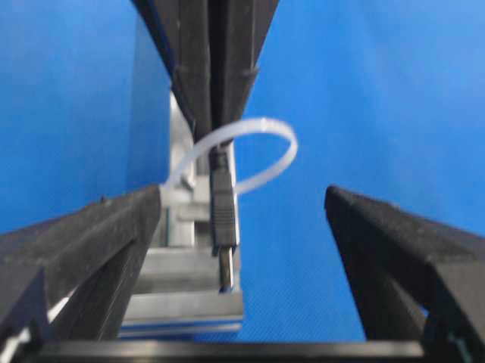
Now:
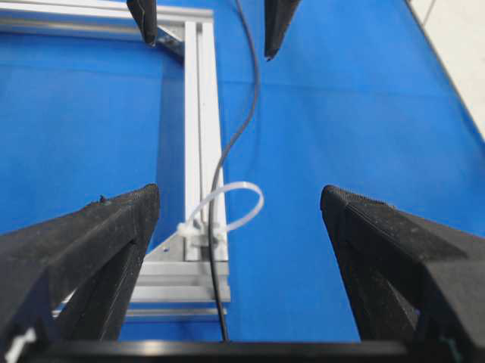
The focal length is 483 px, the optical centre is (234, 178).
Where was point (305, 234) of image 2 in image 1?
[362, 180]
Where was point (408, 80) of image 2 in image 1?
out of view
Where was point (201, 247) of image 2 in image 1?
[197, 222]
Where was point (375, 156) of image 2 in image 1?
[463, 50]
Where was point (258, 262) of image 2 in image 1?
[291, 231]
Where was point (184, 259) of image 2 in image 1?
[169, 244]
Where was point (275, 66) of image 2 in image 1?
out of view
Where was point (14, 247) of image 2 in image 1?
on the gripper
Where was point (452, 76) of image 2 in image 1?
out of view
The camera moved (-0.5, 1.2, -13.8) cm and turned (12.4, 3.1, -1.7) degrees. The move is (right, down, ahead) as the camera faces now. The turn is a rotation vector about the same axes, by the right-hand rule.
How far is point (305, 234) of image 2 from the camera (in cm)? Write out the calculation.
Same point in image 1: (362, 180)
Lens distortion: small
Corrected for the turn = (362, 180) rotated by (-12.4, -3.1, 1.7) degrees = (336, 289)
Shift in y = 289 - 234 = 55 px
Pixels from centre = 289 - 178 = 111 px
Depth = (focal length * move down - pixels from centre * move ahead) / shift = (483 * 1.2 - 111 * (-13.8)) / 55 = (579.6 - (-1531.8)) / 55 = 2111.4 / 55 = 38.4 cm
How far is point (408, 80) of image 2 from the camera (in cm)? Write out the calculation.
Same point in image 1: out of view, so can't triangulate
Depth by eye: about 55.8 cm
